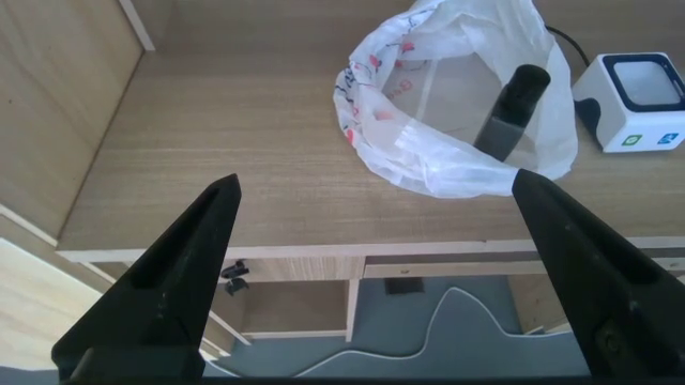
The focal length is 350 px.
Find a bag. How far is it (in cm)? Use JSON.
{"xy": [426, 75], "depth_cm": 49.9}
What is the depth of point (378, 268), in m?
0.469
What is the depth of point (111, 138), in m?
0.429
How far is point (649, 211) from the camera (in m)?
0.397
